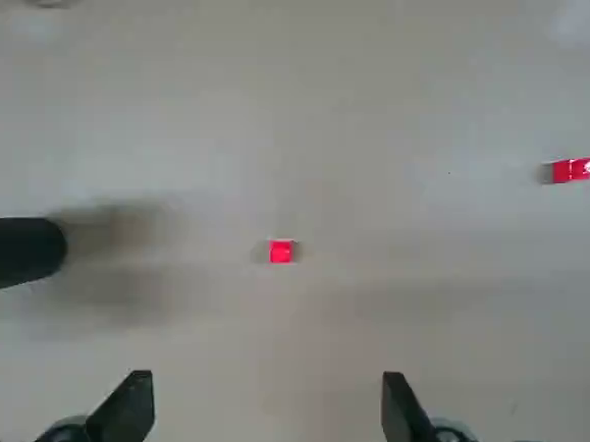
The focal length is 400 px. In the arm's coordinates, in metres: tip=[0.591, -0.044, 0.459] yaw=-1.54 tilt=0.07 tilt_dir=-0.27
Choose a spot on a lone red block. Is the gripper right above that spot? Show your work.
Lone red block: pixel (282, 252)
Spot straight below the gripper: (284, 266)
Error right in the picture ≈ -0.001 m
Error up in the picture ≈ 0.023 m
Picture right, in the arm's axes = (cos(yaw), sin(yaw)) = (cos(-1.54), sin(-1.54)) = (0.031, -1.000)
Picture up, in the arm's axes = (-sin(yaw), cos(yaw)) = (1.000, 0.031)
Move = error right × picture right + error up × picture up = -0.001 × (0.031, -1.000) + 0.023 × (1.000, 0.031) = (0.023, 0.002) m
New position = tip + move = (0.591, -0.044) + (0.023, 0.002) = (0.614, -0.042) m
Length of the move = √(0.023² + 0.002²) = 0.023 m
Lined up (within 0.02 m)? 0.023 ≥ 0.02, so no
